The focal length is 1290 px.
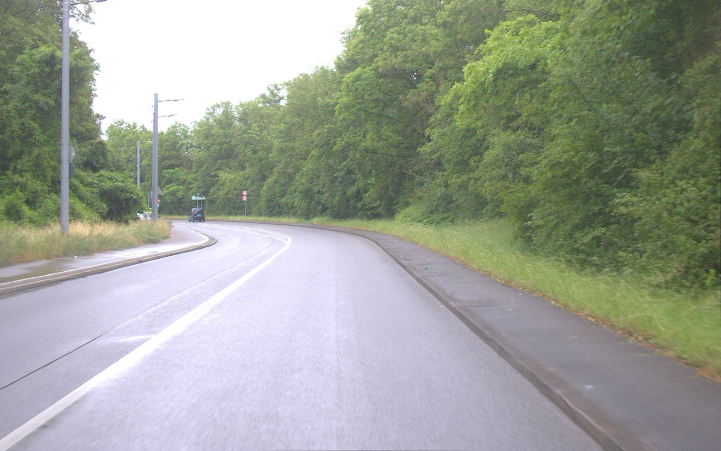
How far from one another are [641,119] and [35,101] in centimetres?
4270

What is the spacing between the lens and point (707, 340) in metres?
11.1

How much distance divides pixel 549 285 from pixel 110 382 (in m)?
9.89

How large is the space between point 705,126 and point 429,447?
15925 millimetres

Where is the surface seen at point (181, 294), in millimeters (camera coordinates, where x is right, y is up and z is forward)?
(-3159, -1298, 22960)

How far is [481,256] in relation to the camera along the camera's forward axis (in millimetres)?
29555

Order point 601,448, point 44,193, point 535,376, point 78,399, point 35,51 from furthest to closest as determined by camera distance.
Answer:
point 35,51
point 44,193
point 535,376
point 78,399
point 601,448

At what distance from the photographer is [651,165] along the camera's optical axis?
23.5m

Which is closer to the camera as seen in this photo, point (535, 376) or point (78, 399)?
point (78, 399)

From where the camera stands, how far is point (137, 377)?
451 inches

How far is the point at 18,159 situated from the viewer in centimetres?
6236

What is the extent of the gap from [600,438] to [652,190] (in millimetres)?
13715

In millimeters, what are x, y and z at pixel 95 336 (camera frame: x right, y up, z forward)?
(-3156, -1387, 15477)

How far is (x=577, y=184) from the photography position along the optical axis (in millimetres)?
26388

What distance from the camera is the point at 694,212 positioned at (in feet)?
65.9

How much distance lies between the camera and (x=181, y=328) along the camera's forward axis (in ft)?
53.3

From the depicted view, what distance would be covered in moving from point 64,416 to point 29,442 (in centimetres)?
117

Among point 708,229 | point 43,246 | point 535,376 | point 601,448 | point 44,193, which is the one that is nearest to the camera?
point 601,448

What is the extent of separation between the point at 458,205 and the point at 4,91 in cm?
2394

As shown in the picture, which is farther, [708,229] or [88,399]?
[708,229]

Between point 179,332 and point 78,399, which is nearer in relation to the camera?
point 78,399

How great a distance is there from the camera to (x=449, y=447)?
8168 mm

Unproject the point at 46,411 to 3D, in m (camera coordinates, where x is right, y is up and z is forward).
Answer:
(-2.35, -1.42, 9.68)
